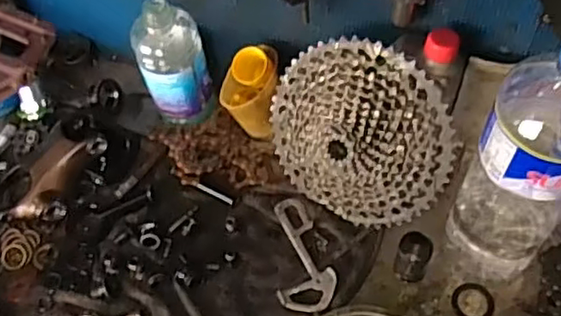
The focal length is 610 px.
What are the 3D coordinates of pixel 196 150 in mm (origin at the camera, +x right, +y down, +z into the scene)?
(-97, -9, 711)

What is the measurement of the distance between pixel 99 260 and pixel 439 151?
368 millimetres

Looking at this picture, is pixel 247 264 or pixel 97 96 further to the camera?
pixel 97 96

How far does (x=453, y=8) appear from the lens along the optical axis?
1.850 feet

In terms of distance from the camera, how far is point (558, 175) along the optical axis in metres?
0.445

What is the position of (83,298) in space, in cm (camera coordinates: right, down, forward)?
(-20.1, 14.3, 63.1)

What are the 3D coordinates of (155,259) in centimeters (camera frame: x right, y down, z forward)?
(-13.2, 10.7, 65.1)

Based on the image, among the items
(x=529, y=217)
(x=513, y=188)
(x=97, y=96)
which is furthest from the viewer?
(x=97, y=96)

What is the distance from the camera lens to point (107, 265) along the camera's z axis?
0.649 metres

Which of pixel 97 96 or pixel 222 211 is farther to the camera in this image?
pixel 97 96

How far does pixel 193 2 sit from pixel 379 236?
337 millimetres

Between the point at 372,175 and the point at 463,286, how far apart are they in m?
0.150

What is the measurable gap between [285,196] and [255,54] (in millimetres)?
159

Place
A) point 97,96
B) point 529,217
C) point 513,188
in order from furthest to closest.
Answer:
point 97,96 → point 529,217 → point 513,188

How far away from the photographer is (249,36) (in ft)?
2.229

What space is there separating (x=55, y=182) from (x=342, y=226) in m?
0.317

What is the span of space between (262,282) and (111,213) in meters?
0.187

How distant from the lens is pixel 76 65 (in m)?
0.802

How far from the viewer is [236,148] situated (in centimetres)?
71.1

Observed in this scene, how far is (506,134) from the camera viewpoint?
44.2 cm

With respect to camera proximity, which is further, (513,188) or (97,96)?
(97,96)

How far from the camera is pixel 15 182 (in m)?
0.698

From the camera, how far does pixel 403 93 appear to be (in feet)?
1.890
